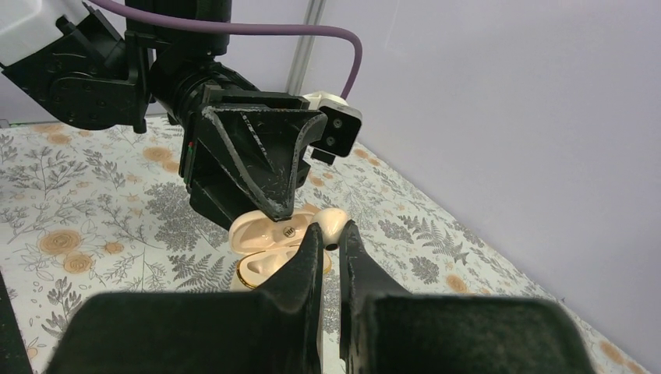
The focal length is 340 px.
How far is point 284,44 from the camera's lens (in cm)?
87.8

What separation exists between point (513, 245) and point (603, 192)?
0.609ft

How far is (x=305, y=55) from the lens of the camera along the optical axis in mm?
920

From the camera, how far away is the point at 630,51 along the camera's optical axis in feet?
1.631

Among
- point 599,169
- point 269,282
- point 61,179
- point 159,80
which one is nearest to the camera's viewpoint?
point 269,282

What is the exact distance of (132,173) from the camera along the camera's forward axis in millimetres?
524

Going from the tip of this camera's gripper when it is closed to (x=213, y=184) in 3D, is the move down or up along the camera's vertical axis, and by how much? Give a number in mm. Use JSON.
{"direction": "up", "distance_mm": 22}

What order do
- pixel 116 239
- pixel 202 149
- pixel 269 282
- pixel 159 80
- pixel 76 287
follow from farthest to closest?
pixel 116 239 → pixel 76 287 → pixel 159 80 → pixel 202 149 → pixel 269 282

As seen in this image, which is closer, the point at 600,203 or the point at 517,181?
the point at 600,203

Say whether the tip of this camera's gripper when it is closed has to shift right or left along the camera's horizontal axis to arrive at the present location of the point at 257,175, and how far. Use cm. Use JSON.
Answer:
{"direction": "left", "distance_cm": 4.1}

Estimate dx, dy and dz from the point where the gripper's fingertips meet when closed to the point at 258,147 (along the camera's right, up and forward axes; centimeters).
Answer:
(-4.4, 4.4, 5.2)

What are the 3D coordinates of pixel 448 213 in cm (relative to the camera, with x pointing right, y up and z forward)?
(25.6, -5.1, 75.0)

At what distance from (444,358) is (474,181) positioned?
0.732m

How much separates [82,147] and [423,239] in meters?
0.606

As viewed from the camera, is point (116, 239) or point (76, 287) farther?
point (116, 239)

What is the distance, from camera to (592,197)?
0.572 metres

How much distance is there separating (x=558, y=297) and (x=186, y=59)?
0.737 metres

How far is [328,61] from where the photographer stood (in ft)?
2.913

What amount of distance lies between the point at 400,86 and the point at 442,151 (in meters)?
0.176

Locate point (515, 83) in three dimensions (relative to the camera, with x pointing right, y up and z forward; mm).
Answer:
(331, 195, 608)

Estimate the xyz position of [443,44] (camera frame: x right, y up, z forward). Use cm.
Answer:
(22.1, 29.5, 67.7)

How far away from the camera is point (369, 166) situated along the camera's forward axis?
0.798 meters

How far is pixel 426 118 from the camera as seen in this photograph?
0.741 meters

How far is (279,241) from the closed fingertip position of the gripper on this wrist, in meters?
0.042

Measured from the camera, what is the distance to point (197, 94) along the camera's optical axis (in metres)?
0.244

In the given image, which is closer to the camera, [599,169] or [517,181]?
[599,169]

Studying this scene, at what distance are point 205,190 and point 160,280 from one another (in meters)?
0.257
